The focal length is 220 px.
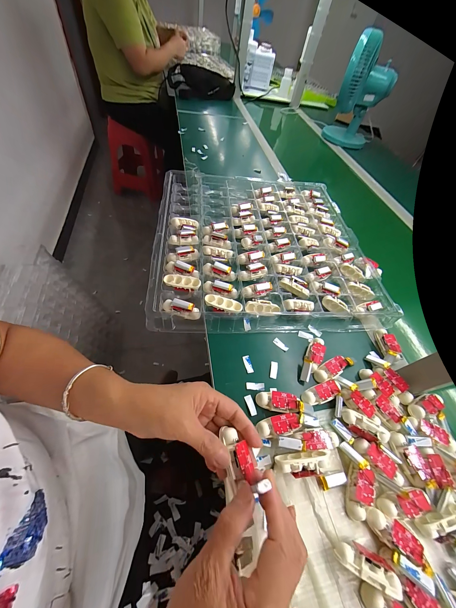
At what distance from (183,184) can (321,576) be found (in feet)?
2.458

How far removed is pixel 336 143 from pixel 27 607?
4.591ft

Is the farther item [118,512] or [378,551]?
[118,512]

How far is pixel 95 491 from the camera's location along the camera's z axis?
28.6 cm

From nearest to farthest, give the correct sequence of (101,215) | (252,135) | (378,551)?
(378,551)
(252,135)
(101,215)

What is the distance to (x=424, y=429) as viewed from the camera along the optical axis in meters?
0.308

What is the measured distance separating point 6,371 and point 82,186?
1.777 metres

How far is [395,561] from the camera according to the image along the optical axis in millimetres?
228

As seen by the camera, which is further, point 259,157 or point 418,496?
point 259,157

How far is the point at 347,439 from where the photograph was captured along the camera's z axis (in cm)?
30.0

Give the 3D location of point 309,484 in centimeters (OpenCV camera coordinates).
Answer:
(10.0, 22.1, 27.1)

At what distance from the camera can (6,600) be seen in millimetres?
164

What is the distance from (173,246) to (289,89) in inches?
53.59

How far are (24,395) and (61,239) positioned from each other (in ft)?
4.928

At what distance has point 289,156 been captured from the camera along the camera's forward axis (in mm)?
1522

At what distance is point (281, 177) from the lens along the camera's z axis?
0.715 metres

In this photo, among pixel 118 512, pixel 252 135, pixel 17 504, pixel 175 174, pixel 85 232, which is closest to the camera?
pixel 17 504

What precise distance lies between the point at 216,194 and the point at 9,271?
0.720 meters

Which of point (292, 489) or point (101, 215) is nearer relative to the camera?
point (292, 489)

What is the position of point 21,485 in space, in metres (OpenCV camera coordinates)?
(-0.176, 0.155, 0.189)

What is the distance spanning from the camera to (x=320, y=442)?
0.930ft

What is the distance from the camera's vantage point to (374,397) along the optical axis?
1.084ft

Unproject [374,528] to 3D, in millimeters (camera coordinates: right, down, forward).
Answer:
(164, 251, 248)
